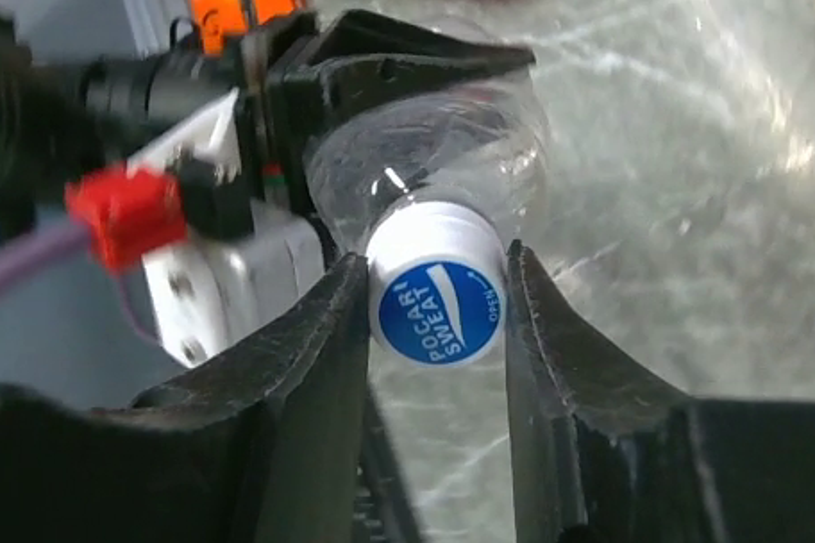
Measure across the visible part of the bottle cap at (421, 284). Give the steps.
Real span ≈ 2.5 cm
Endpoints: (370, 284), (504, 284)
Span in the image = 504 - 370 = 134 px
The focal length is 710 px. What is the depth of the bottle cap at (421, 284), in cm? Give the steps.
Depth = focal length * real span / span in the image = 710 * 2.5 / 134 = 13.2 cm
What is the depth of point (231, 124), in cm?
19.6
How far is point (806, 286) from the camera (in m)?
0.402
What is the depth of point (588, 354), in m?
0.091
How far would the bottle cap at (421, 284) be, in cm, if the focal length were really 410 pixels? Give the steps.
Depth = focal length * real span / span in the image = 410 * 2.5 / 134 = 7.6 cm
